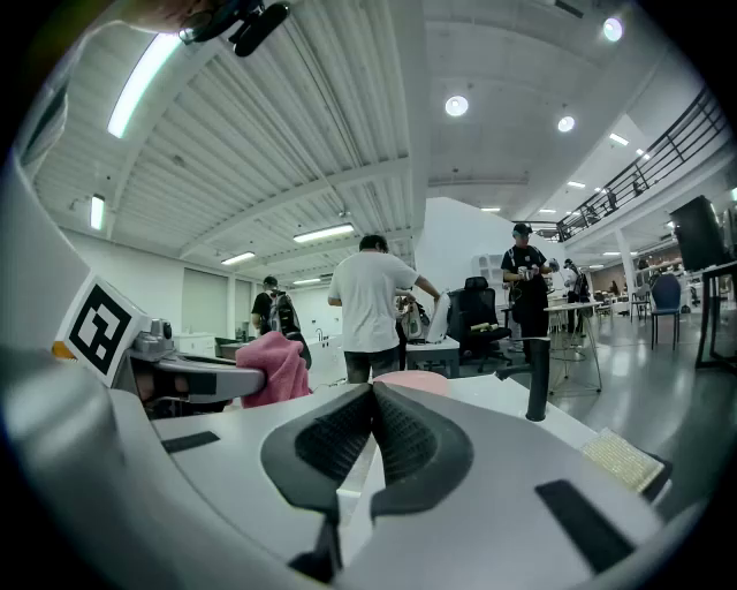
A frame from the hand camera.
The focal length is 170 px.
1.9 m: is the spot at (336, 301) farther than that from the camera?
no
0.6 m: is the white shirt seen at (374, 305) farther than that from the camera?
yes
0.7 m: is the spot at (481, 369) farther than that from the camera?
yes
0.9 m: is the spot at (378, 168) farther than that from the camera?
yes
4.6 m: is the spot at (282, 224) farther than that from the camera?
no
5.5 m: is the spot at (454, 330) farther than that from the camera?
no
